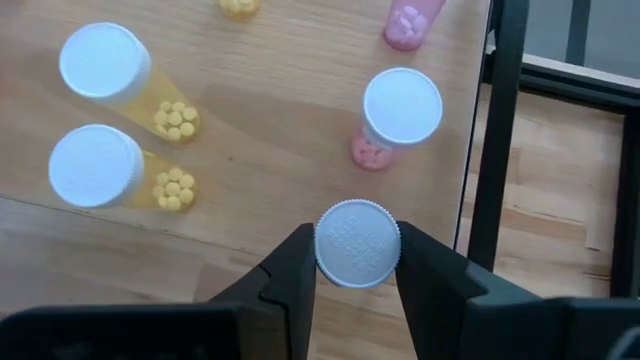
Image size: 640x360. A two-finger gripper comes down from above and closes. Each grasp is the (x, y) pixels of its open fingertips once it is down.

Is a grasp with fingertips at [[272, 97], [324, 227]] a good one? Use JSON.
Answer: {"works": false, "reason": "misses"}

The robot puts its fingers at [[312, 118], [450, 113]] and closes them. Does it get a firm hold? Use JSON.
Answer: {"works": true}

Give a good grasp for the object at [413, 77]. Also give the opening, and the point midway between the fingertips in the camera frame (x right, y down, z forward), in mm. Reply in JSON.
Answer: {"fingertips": [[334, 101], [432, 167]], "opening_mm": 49, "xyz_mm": [24, -20, 135]}

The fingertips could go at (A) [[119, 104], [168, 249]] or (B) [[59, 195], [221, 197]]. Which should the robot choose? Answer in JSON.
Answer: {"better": "B", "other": "blocked"}

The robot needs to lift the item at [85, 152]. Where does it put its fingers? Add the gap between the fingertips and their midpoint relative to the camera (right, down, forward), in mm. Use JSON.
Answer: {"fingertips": [[56, 202], [226, 191]], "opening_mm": 67, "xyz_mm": [-73, 6, 128]}

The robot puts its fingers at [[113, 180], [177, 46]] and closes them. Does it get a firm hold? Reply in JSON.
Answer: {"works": false, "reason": "blocked"}

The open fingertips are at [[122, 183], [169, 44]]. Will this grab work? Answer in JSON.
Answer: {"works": false, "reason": "blocked"}

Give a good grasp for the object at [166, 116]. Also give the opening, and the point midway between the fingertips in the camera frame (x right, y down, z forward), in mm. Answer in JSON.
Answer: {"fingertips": [[82, 101], [215, 93]], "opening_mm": 55, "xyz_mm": [-74, -35, 134]}

